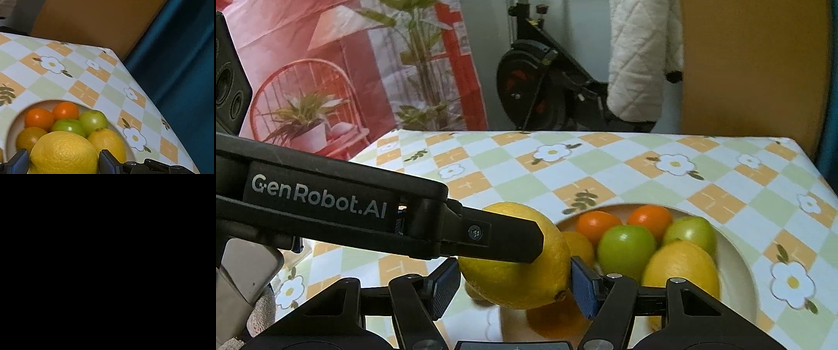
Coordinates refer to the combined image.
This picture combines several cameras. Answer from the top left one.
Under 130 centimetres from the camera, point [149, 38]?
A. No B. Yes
B
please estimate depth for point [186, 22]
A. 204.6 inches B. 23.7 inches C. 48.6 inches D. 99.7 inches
B
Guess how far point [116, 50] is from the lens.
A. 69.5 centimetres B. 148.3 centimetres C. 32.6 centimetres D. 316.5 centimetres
A
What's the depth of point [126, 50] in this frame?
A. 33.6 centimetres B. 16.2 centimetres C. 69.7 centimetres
C
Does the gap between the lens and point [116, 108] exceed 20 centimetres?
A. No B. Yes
B
